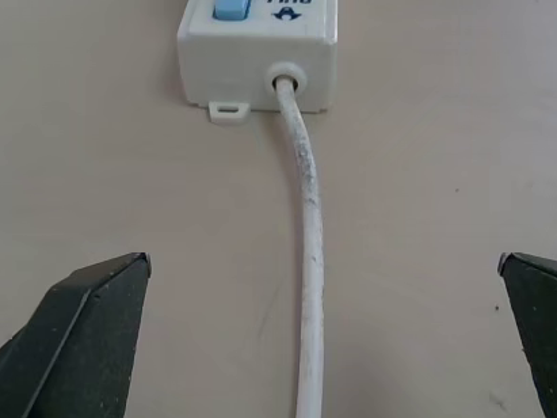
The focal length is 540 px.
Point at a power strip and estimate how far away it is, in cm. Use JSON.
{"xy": [250, 30], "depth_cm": 18.9}
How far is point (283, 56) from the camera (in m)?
0.19
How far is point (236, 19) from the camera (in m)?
0.19
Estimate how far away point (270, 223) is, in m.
0.18
